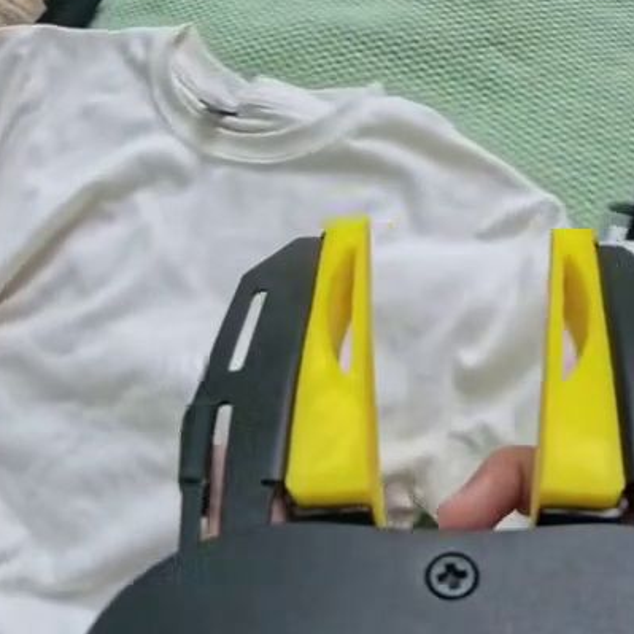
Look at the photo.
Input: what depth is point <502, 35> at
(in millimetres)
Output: From the lens, point <502, 35> is about 334 mm away.
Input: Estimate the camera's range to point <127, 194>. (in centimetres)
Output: Relative to the camera, point <127, 194> sits at a depth of 39.1 cm.
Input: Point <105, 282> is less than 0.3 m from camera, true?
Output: no
